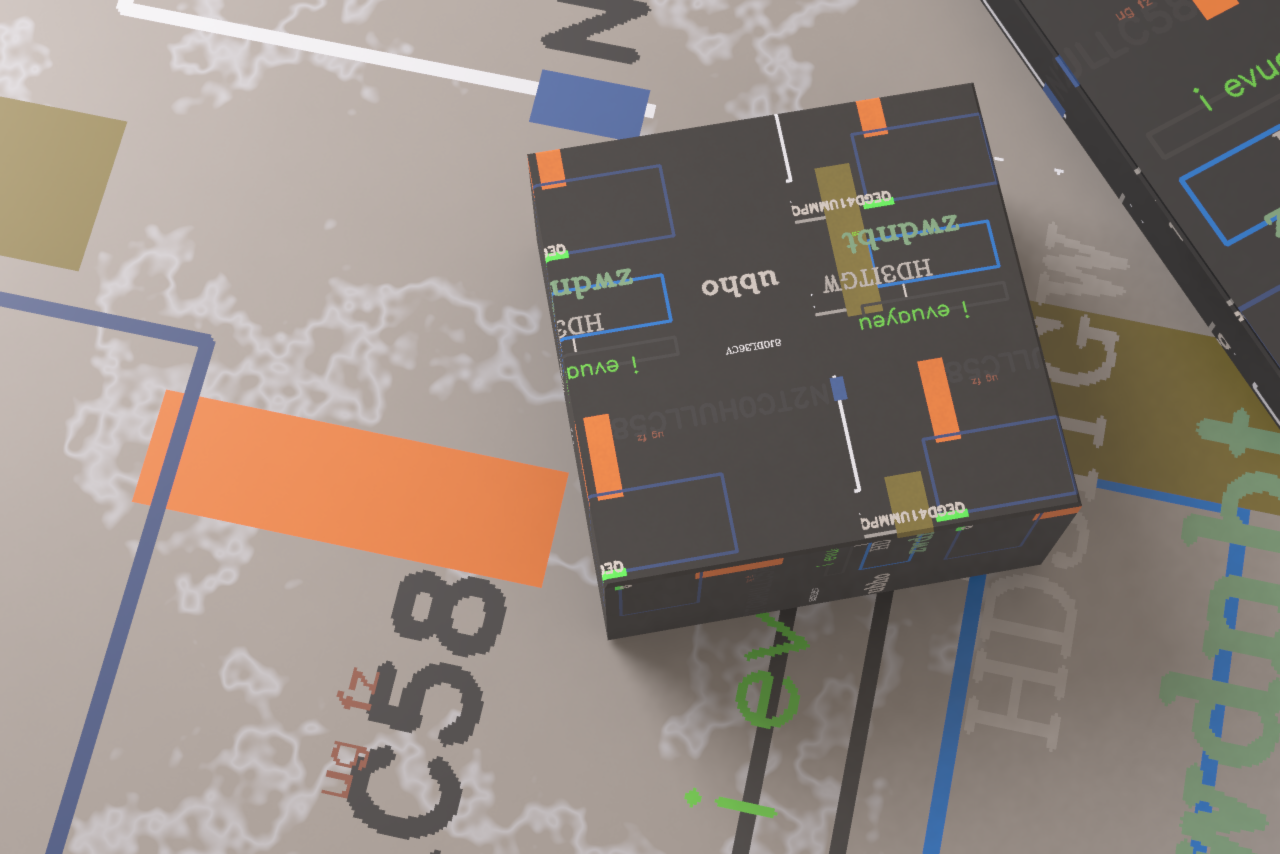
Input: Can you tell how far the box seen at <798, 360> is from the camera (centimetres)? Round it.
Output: 44 cm
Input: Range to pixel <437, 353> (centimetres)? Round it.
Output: 49 cm
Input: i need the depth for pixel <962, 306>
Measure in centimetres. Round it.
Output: 45 cm
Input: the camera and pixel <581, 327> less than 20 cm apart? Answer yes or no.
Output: no
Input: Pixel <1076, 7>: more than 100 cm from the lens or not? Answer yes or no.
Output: no
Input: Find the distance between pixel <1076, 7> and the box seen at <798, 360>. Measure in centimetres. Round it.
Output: 13 cm
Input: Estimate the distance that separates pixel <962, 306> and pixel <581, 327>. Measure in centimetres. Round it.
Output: 8 cm
